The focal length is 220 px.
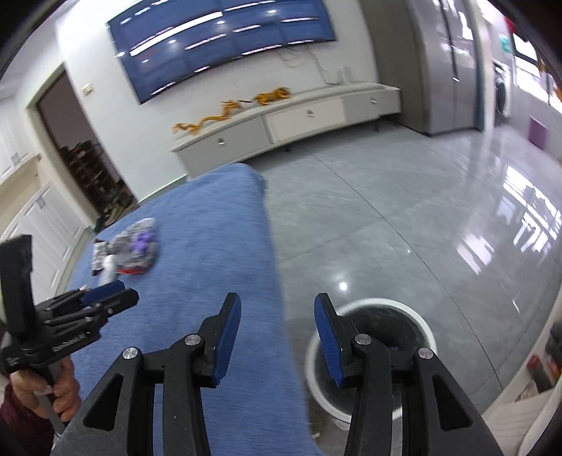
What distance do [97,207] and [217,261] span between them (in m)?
2.872

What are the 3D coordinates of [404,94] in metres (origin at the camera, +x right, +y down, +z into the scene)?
(1.046, -1.240, 1.226)

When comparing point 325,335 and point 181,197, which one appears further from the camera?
point 181,197

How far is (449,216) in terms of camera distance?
765mm

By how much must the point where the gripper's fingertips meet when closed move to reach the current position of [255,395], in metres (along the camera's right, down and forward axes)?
(-0.022, 0.104, 0.035)

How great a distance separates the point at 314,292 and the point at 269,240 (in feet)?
1.563

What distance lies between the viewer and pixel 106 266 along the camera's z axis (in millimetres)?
337

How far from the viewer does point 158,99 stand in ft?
3.702

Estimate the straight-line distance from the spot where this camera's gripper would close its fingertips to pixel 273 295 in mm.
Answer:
117

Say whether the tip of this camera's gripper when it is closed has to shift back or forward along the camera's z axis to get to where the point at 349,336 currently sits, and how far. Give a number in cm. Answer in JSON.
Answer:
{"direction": "back", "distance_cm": 4.9}

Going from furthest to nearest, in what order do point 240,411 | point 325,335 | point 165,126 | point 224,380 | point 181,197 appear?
point 165,126
point 181,197
point 224,380
point 240,411
point 325,335

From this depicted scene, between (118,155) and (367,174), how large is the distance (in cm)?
184.9

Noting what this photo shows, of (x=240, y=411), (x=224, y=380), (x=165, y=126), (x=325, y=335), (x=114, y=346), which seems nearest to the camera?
(x=325, y=335)

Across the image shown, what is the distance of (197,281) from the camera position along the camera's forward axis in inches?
10.80

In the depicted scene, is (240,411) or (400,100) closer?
(240,411)

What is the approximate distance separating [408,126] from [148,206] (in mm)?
1960

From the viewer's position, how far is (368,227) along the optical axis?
0.866 meters

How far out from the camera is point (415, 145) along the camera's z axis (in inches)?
48.40

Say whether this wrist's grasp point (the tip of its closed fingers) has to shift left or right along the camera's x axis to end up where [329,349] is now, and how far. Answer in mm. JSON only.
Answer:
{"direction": "right", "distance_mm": 21}

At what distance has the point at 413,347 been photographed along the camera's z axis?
0.337 m

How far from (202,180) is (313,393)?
50.3 cm

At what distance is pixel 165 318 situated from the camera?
248 millimetres

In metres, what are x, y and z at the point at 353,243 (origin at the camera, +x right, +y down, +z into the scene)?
(0.307, -0.005, 0.838)

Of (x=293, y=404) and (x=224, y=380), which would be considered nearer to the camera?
(x=293, y=404)

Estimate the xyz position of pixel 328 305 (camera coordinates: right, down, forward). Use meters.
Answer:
(0.025, 0.030, 0.101)

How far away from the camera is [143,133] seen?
4.139 feet

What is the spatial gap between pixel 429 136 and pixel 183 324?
198.2 cm
